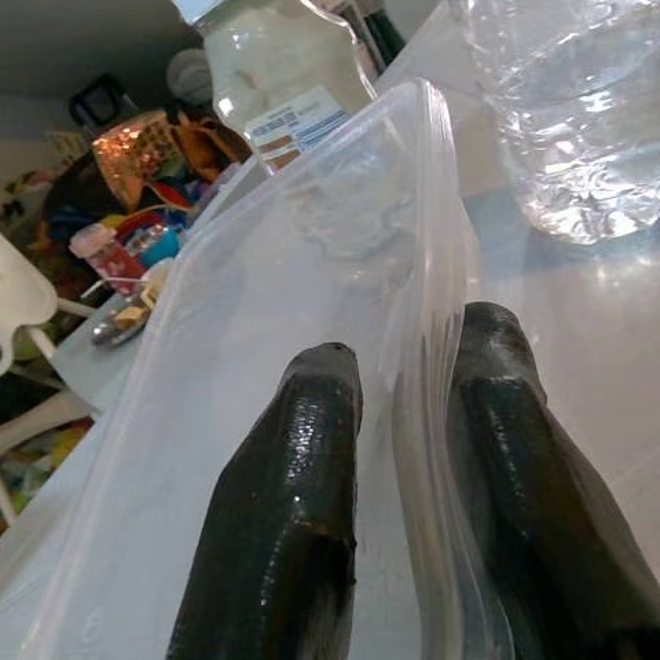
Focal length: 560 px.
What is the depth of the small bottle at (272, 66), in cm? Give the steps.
Physical size: about 5.7 cm
Opposite edges: (213, 89), (353, 36)
Size in pixels = sqrt((353 - 213)^2 + (89 - 36)^2) = 150 px
Depth = focal length * physical size / size in pixels = 560 * 5.7 / 150 = 21.3 cm
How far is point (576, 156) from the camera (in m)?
0.170
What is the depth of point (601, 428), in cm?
13.9
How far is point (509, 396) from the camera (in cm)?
6.9
